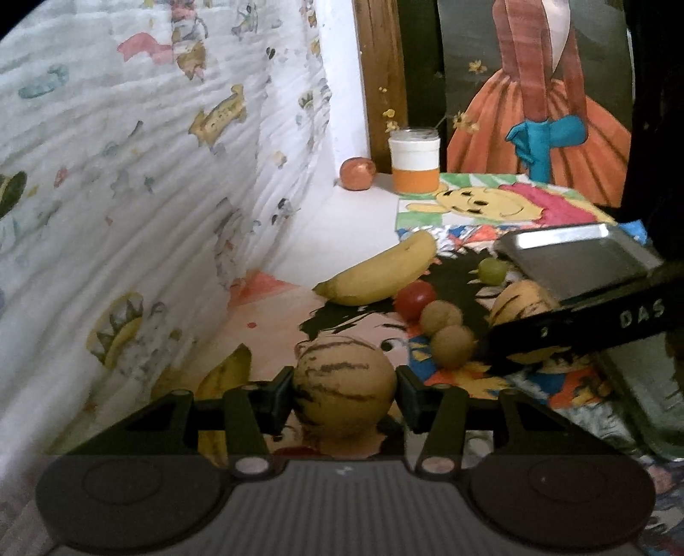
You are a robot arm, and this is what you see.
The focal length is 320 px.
Please tell me the depth of the striped yellow melon at (344, 381) as seen from the camera.
12.5 centimeters
Need to know if the spot at (583, 493) is further from the camera than the spot at (196, 60).
nope
i need the depth for the spot at (326, 265)
31.7 centimeters
Say which is nearer to the lens: the spot at (256, 341) or the spot at (410, 184).
the spot at (256, 341)
What distance is there between the striped yellow melon at (344, 381) and the spot at (196, 60)?
18.8 centimeters
